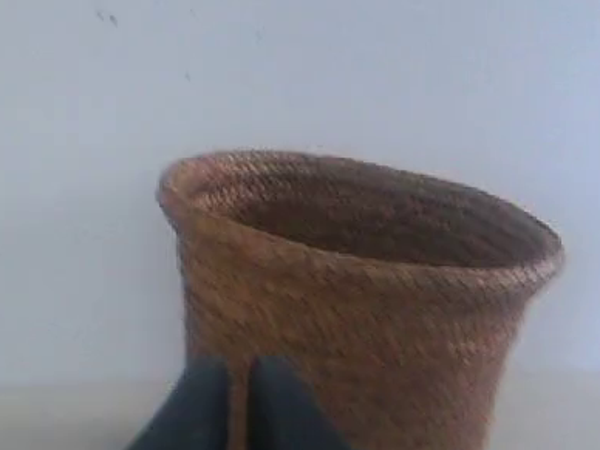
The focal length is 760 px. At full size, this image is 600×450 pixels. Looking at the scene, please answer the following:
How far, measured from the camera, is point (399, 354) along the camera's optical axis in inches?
15.68

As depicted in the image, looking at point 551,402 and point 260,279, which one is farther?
point 551,402

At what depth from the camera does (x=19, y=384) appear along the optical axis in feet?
2.164

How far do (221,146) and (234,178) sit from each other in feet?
0.233

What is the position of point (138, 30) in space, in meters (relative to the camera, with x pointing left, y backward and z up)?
(0.123, -0.577, 0.149)

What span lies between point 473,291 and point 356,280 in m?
0.060

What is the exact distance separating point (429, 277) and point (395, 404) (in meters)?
0.079

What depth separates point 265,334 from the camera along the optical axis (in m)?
0.411

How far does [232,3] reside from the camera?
585 millimetres

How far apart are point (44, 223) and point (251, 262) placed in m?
0.281

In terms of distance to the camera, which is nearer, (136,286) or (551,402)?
(136,286)

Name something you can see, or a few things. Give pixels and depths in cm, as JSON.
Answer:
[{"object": "wicker basket", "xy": [376, 316], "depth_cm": 38.8}]

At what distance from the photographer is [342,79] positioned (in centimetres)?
62.3

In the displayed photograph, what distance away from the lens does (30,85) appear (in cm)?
57.4

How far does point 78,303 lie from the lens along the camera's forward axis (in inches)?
25.32

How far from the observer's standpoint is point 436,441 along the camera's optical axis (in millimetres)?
432

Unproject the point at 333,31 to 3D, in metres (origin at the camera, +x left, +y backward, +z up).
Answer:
(-0.026, -0.608, 0.153)
